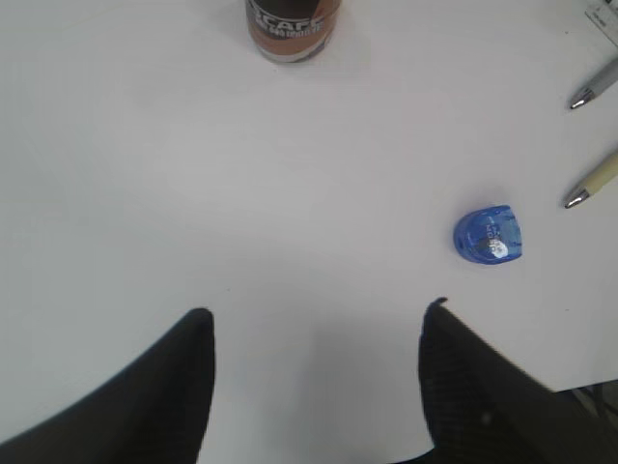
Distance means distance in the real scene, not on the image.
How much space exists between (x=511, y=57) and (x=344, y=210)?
158mm

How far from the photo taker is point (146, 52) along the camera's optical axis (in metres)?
0.31

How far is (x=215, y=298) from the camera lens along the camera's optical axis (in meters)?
0.31

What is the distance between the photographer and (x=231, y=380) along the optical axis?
0.31 m

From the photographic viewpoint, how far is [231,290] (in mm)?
313

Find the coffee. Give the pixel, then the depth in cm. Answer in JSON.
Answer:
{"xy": [293, 23], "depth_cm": 25.8}

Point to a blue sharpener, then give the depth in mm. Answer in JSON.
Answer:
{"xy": [489, 238], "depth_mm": 305}

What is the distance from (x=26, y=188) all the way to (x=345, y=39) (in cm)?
23.0

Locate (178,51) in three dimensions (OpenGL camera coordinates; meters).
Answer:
(-0.087, 0.109, -0.315)

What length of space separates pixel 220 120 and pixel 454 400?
25.8 cm

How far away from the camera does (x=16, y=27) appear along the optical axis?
30.9 centimetres

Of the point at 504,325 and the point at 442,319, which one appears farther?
the point at 504,325

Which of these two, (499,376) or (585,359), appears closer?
(499,376)

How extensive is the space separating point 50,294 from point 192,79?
6.50 inches

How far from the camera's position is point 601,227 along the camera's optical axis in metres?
0.33

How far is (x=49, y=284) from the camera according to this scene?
0.30 meters

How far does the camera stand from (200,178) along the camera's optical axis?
314 mm

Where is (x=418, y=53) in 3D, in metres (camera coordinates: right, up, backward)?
(0.075, 0.112, -0.328)

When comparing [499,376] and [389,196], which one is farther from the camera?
[389,196]
